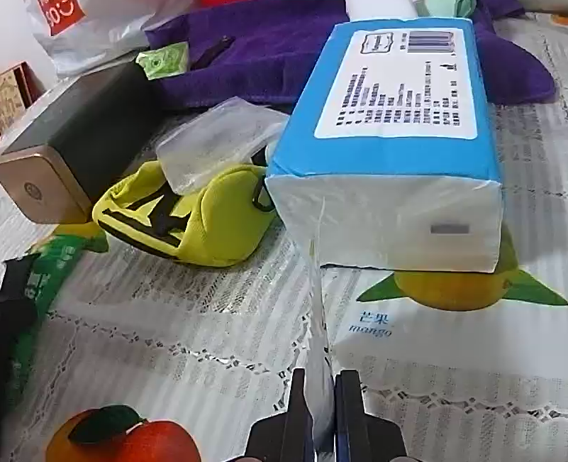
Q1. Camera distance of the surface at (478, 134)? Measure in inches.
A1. 5.9

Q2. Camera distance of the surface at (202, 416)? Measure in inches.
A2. 6.3

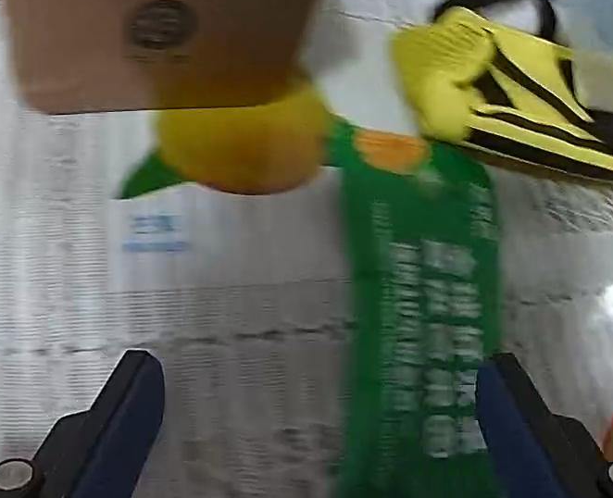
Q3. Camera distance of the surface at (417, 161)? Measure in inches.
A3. 6.3

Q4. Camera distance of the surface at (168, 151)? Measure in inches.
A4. 6.1

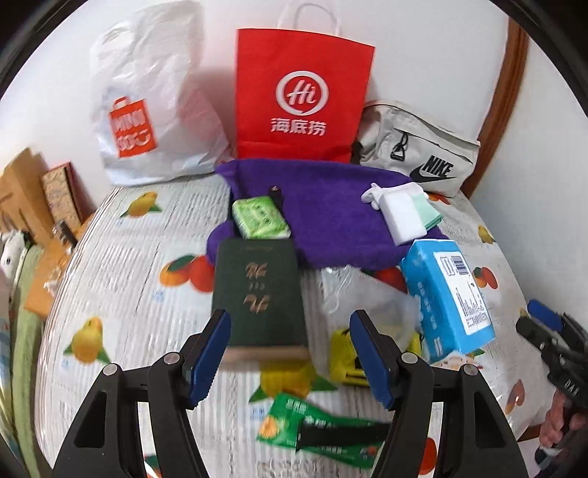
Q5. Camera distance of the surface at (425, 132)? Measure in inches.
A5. 14.1

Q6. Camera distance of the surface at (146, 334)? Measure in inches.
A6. 7.9

